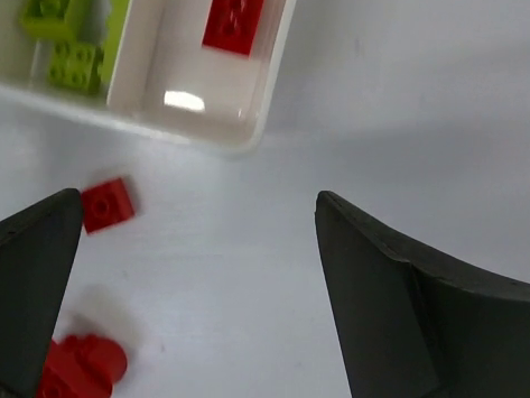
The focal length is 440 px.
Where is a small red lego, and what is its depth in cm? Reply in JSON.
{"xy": [105, 203], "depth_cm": 30.7}
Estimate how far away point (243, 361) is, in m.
0.32
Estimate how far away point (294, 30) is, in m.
0.30
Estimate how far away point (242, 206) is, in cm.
31.3
